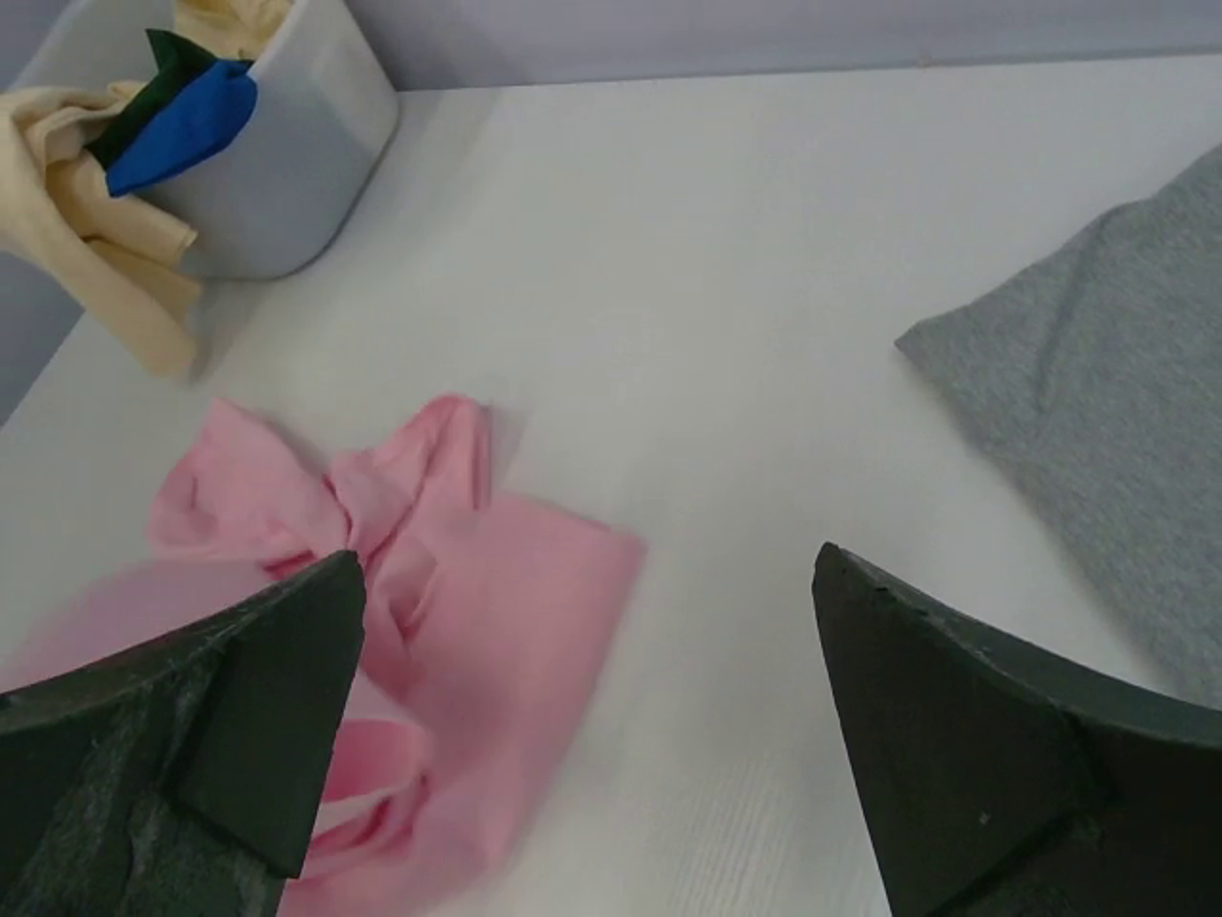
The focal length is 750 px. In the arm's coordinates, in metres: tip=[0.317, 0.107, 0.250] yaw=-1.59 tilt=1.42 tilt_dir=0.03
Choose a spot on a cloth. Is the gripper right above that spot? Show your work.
Cloth: at (1079, 373)
Spot straight below the gripper: (771, 757)
Error right in the picture ≈ 0.164 m
Error up in the picture ≈ 0.150 m
Picture right, in the arm's axes = (cos(yaw), sin(yaw)) = (cos(-1.59), sin(-1.59)) = (-0.019, -1.000)
Picture up, in the arm's axes = (-sin(yaw), cos(yaw)) = (1.000, -0.019)
Move = error right * picture right + error up * picture up = 0.164 * (-0.019, -1.000) + 0.150 * (1.000, -0.019) = (0.147, -0.167) m
Goal = tip + move = (0.317, 0.107) + (0.147, -0.167) = (0.464, -0.060) m
Length of the move = sqrt(0.147^2 + (-0.167)^2) = 0.222 m
Lined up (within 0.02 m)? 0.222 >= 0.02, so no
